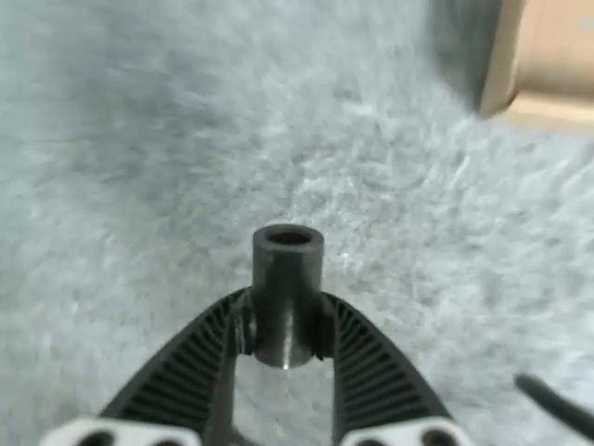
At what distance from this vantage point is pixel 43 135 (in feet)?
0.760

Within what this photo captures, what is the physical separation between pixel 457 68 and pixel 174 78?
0.455 ft

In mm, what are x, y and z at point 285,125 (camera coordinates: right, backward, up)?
(-11, -211, 49)

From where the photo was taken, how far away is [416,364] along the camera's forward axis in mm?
223

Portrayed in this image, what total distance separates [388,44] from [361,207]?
7.8 centimetres

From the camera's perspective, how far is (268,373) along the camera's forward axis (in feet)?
0.780

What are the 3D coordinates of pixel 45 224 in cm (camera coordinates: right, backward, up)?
(-15.1, -24.2, 0.0)

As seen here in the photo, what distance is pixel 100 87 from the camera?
0.221 metres

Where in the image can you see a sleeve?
(290, 270)

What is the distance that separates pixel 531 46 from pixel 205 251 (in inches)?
7.36

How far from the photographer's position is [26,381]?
10.36 inches

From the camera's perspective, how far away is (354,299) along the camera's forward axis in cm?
22.2

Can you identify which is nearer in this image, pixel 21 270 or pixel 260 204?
pixel 260 204

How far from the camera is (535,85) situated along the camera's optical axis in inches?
7.49

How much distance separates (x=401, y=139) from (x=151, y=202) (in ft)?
0.448

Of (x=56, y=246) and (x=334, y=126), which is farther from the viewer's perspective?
(x=56, y=246)

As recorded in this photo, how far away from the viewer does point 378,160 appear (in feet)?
0.680

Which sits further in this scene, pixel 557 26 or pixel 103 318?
pixel 103 318
